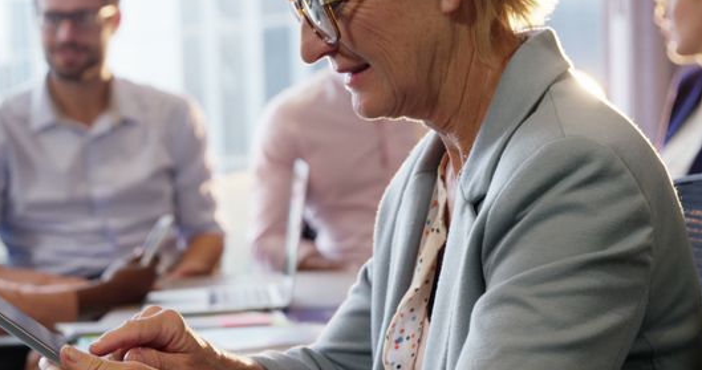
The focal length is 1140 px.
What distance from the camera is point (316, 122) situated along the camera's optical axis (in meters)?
3.41

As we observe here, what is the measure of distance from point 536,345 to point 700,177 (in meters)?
0.52

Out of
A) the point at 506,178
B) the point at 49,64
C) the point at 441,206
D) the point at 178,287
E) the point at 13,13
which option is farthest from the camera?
the point at 13,13

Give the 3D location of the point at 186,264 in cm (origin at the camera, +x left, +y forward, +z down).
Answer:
(45, 314, 22)

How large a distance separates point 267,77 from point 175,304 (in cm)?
271

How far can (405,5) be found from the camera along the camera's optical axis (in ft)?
4.31

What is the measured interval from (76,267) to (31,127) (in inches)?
16.7

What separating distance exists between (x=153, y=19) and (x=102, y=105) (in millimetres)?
1502

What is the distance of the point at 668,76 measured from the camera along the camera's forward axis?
5198 millimetres

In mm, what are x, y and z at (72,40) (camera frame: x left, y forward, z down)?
(811, 3314, -421)

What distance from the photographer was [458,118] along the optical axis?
137 cm

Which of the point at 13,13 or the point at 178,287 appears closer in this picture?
the point at 178,287

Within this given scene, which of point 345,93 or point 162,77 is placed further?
point 162,77

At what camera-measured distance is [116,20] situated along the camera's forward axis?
11.5 ft

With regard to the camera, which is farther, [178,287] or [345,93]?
[345,93]

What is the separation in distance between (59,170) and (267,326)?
1.44m

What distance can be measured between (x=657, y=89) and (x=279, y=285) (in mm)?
3142

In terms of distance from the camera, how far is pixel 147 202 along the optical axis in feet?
11.1

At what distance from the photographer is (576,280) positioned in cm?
108

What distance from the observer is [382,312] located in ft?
4.98

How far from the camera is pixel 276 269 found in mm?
3209

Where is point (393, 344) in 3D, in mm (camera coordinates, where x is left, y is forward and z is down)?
(-53, 1438, 200)

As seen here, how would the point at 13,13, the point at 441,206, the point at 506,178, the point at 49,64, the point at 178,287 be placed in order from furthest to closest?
the point at 13,13
the point at 49,64
the point at 178,287
the point at 441,206
the point at 506,178
